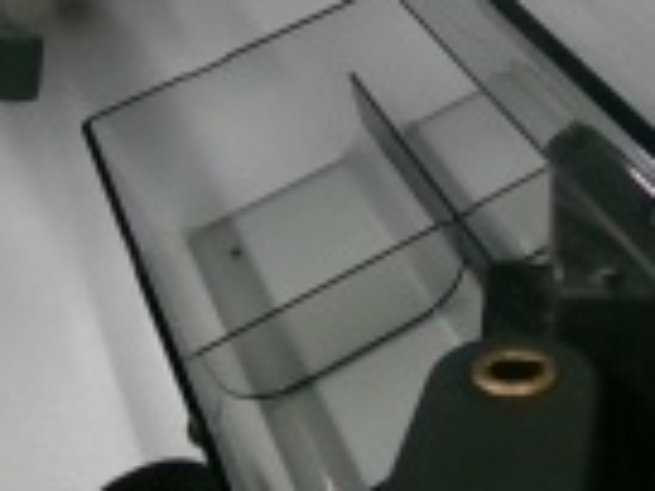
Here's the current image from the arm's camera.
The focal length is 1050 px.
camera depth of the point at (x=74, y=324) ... 10.7 in
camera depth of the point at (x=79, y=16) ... 14.4 in
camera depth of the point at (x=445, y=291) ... 9.2 in
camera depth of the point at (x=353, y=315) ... 9.0 in
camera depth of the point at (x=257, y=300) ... 10.1 in
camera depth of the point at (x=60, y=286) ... 11.1 in
